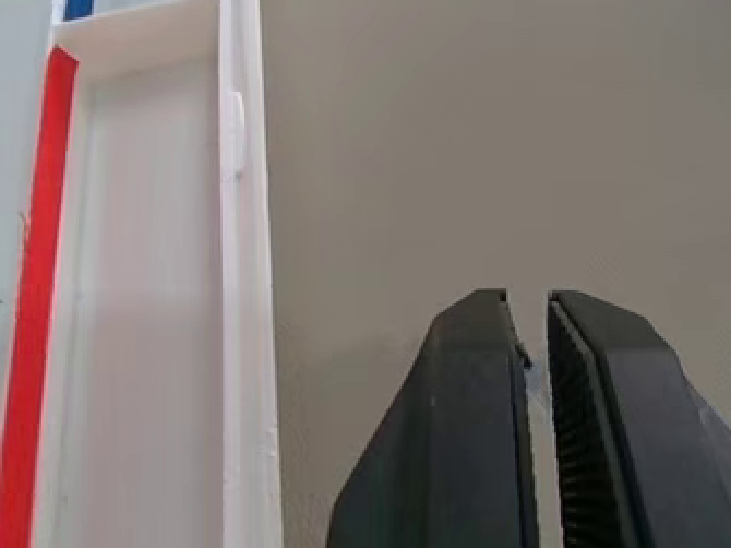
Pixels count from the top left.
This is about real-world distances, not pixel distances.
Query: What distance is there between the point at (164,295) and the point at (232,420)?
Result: about 4.3 cm
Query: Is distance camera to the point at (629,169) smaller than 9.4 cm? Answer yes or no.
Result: no
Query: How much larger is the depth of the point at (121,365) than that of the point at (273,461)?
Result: about 2.2 cm
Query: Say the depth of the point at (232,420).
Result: about 13.1 cm
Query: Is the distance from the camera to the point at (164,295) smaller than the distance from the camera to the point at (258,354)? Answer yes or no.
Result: no
